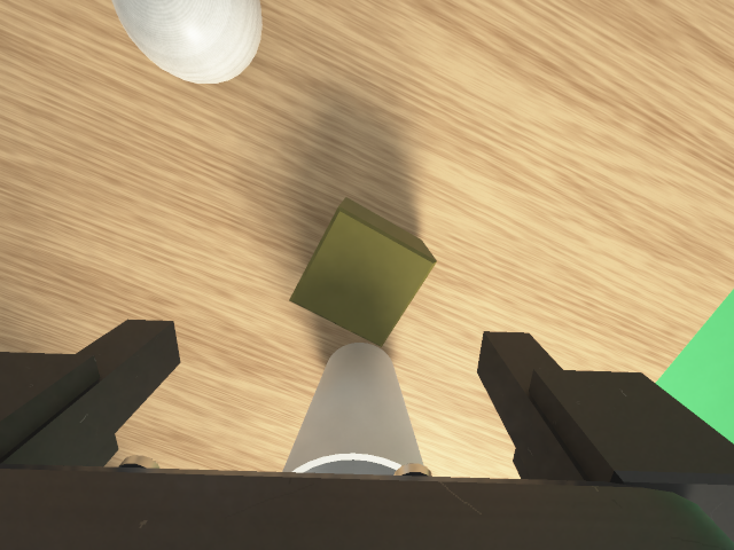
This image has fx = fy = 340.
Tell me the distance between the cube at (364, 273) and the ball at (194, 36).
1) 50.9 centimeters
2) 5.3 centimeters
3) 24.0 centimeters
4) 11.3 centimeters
4

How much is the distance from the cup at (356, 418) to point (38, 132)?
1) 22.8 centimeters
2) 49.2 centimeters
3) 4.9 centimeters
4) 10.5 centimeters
1

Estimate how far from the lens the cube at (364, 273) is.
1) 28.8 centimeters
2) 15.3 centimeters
2

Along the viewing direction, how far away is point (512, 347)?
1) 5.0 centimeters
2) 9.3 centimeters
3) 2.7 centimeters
2

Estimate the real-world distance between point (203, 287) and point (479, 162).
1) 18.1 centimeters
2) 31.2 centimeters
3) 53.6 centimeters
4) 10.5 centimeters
1

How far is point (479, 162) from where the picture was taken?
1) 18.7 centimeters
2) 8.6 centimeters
1

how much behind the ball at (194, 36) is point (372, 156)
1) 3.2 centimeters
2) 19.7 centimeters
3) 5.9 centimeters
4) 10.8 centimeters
3

